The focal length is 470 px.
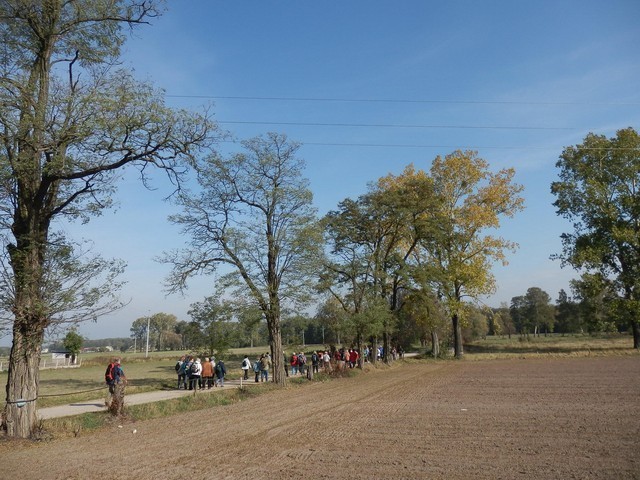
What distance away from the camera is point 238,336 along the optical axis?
79.7ft

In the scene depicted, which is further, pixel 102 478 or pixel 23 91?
pixel 23 91

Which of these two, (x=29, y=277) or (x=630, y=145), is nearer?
(x=29, y=277)

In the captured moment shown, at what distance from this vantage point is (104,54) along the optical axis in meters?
12.9

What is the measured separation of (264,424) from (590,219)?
38.2m

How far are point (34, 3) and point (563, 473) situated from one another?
1495 centimetres

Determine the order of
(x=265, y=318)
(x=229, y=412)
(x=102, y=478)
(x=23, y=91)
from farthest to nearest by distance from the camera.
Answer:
(x=265, y=318) → (x=229, y=412) → (x=23, y=91) → (x=102, y=478)

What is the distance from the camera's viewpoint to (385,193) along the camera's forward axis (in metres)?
35.6

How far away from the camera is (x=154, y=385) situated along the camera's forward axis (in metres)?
25.1

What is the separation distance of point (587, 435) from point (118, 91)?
42.9 feet

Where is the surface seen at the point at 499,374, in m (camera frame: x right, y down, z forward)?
(10.19, 7.63, 26.77)

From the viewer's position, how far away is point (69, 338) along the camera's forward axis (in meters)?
12.8

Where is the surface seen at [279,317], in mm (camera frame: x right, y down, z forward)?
(-2073, 3967, 24141)

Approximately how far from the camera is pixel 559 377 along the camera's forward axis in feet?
76.5

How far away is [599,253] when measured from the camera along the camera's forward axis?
39.4 metres

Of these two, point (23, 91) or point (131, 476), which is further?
point (23, 91)

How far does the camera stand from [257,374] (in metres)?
26.1

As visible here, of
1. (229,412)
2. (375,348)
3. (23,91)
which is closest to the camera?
(23,91)

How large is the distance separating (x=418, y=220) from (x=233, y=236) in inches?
720

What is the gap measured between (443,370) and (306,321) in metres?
12.5

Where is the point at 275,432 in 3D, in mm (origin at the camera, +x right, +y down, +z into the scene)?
(-1110, 4802, 11766)

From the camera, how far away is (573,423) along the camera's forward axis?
442 inches

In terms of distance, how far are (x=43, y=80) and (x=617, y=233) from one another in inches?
1593
